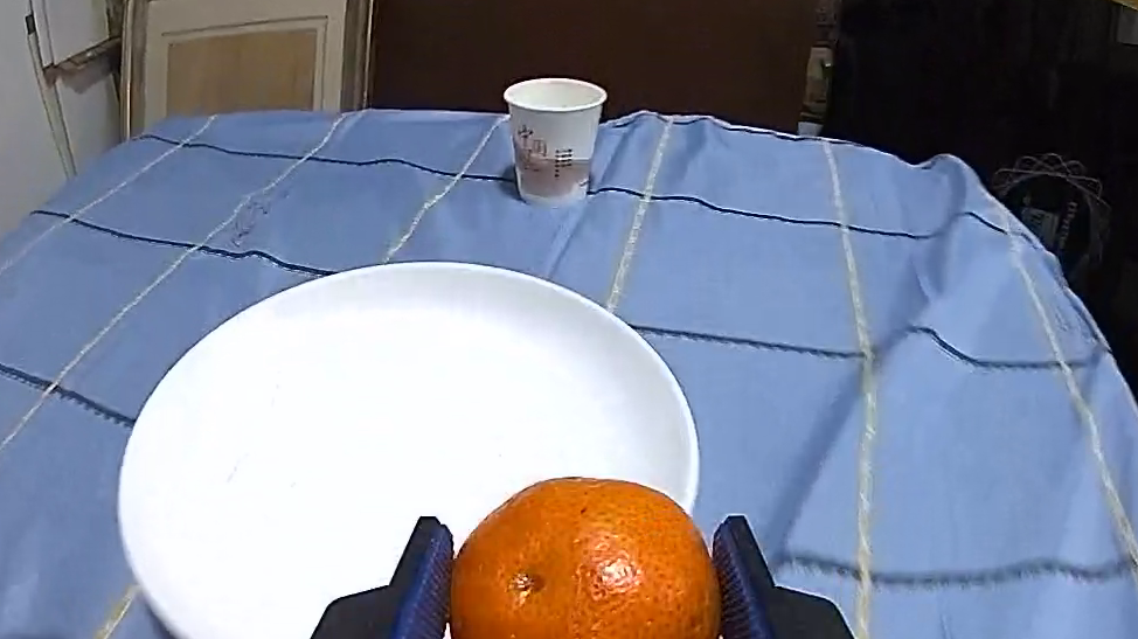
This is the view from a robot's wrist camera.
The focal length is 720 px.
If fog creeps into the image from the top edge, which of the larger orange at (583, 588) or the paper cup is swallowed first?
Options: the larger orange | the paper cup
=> the paper cup
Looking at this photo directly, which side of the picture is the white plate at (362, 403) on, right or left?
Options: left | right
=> left
